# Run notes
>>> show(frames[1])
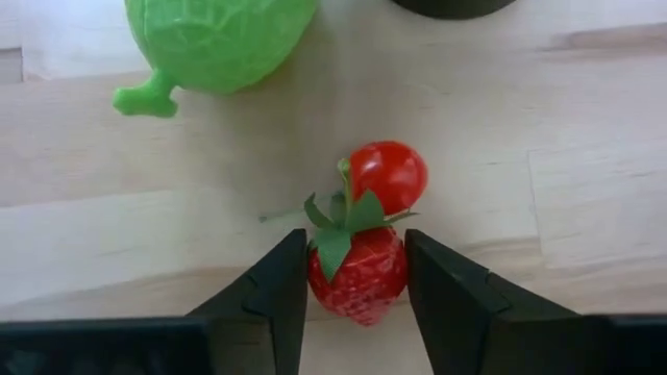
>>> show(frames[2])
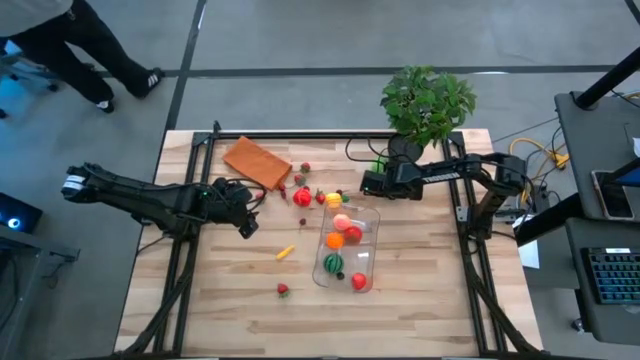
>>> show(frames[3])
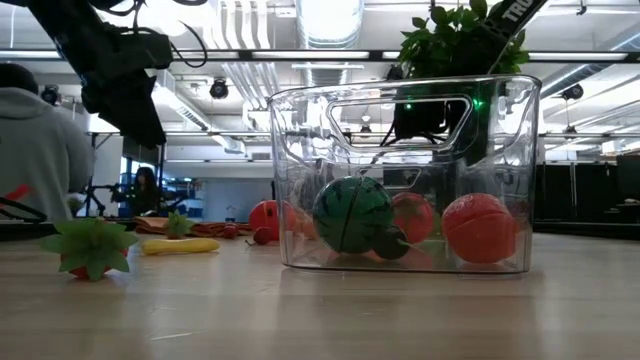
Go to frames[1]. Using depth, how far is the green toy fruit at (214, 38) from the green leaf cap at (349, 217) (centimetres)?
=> 6.0 cm
